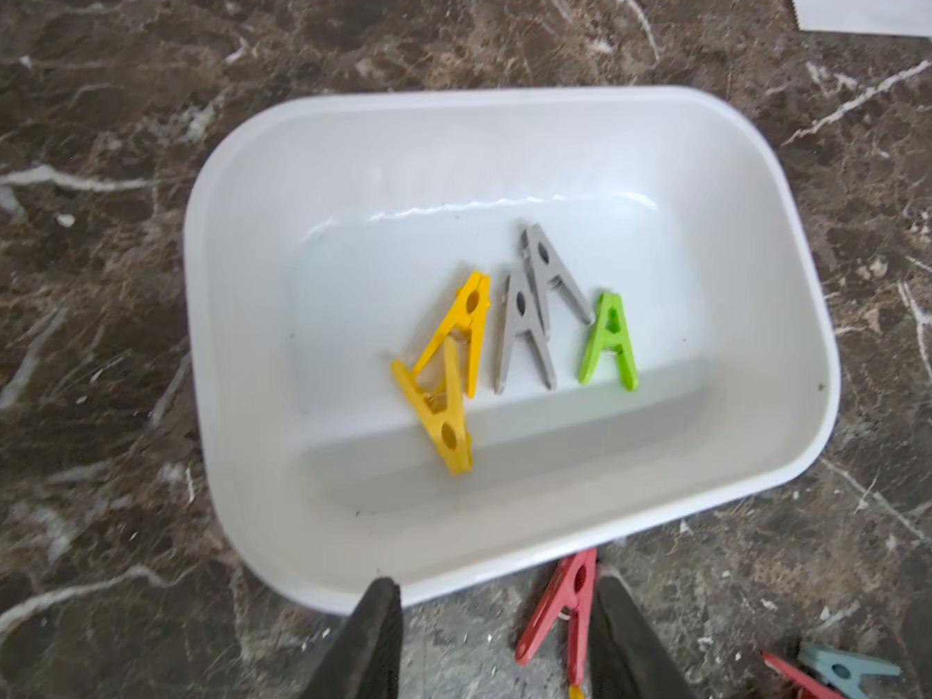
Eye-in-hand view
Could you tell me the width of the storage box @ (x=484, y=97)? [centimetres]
Roughly 16.3 cm.
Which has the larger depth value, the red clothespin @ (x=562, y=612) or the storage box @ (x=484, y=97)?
The red clothespin is the farther one.
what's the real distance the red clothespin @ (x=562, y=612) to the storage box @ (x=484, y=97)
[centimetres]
roughly 21.0 cm
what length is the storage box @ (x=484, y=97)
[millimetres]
Approximately 245 mm.
